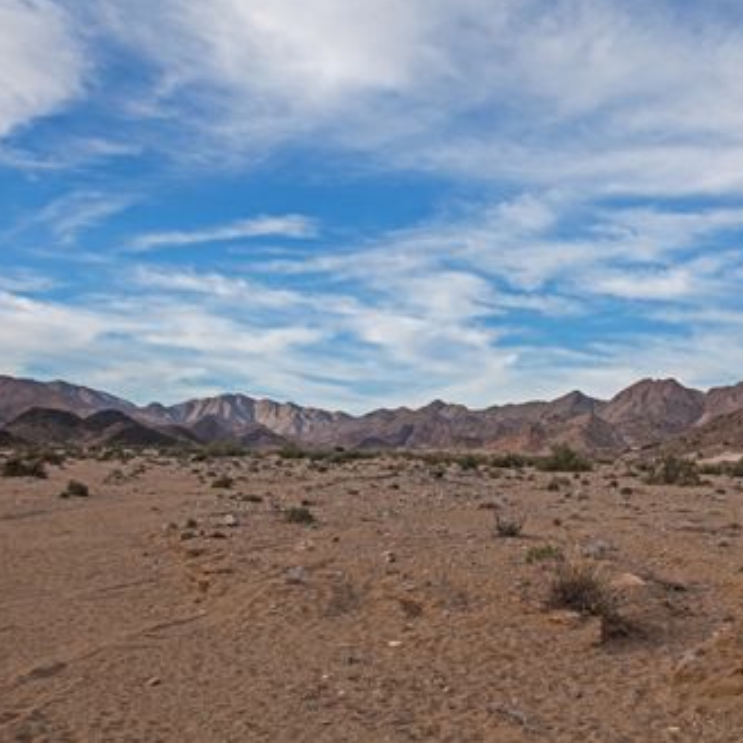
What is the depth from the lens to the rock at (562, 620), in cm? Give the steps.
Edges: (546, 616), (581, 621)
Actual size parallel to the image plane ≈ 38.3 cm
Size in the image = √((581 − 546)² + (621 − 616)²) = 35 px
Focal length ≈ 1040 px
Depth = focal length × actual size / size in the image = 1040 × 38.3 / 35 = 1138.1 cm
